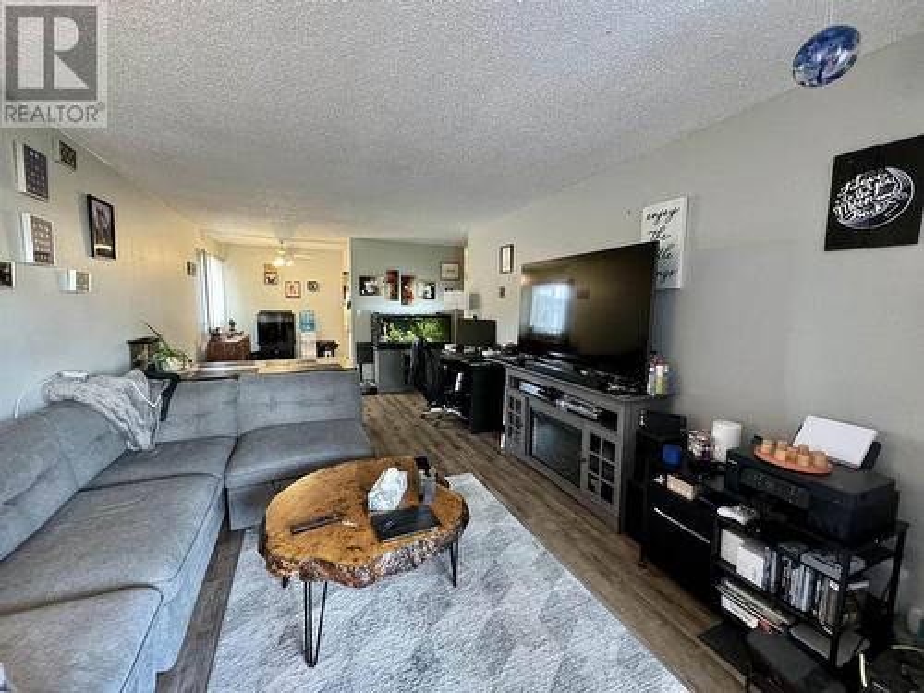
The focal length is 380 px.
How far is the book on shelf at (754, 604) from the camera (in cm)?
156.0
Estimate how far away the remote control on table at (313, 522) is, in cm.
156.6
